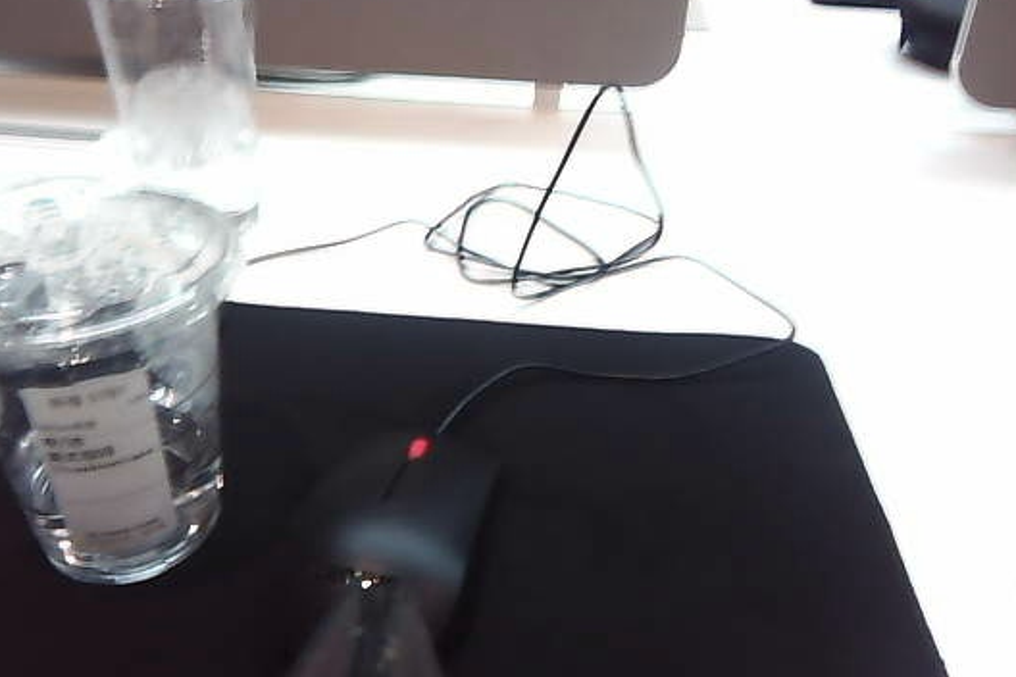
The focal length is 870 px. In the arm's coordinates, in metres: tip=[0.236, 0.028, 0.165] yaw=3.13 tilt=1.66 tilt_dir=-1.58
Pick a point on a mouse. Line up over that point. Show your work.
Mouse: at (399, 520)
Going straight down, the gripper lands: below the picture
Offset right in the picture ≈ -0.013 m
Offset up in the picture ≈ 0.142 m
Picture right, in the arm's axes = (cos(yaw), sin(yaw)) = (cos(3.13), sin(3.13)) = (-1.000, 0.012)
Picture up, in the arm's axes = (-sin(yaw), cos(yaw)) = (-0.012, -1.000)
Move = offset right × picture right + offset up × picture up = -0.013 × (-1.000, 0.012) + 0.142 × (-0.012, -1.000) = (0.011, -0.142) m
Goal = tip + move = (0.236, 0.028) + (0.011, -0.142) = (0.247, -0.114) m
Length of the move = √(0.011² + (-0.142)²) = 0.142 m
Lined up before moving (within 0.02 m)? 0.142 ≥ 0.02, so no
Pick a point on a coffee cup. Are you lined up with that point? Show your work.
Coffee cup: at (87, 383)
Going straight down, the gripper lands: below the picture
Offset right in the picture ≈ -0.096 m
Offset up in the picture ≈ 0.131 m
Picture right, in the arm's axes = (cos(yaw), sin(yaw)) = (cos(3.13), sin(3.13)) = (-1.000, 0.012)
Picture up, in the arm's axes = (-sin(yaw), cos(yaw)) = (-0.012, -1.000)
Move = offset right × picture right + offset up × picture up = -0.096 × (-1.000, 0.012) + 0.131 × (-0.012, -1.000) = (0.094, -0.132) m
Goal = tip + move = (0.236, 0.028) + (0.094, -0.132) = (0.330, -0.104) m
Length of the move = √(0.094² + (-0.132)²) = 0.162 m
Lined up (within 0.02 m)? 0.162 ≥ 0.02, so no
